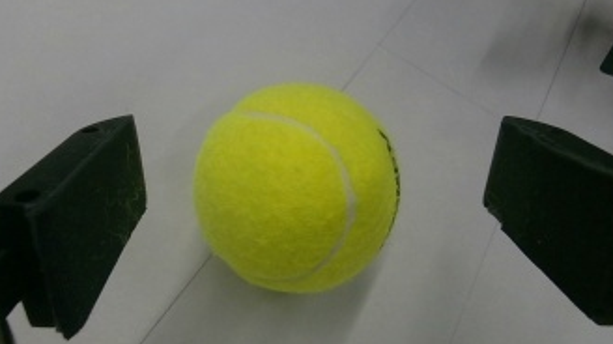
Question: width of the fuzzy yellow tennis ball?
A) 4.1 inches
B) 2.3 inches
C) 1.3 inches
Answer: B)

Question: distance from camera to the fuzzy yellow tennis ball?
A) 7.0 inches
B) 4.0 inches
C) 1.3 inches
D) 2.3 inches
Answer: B)

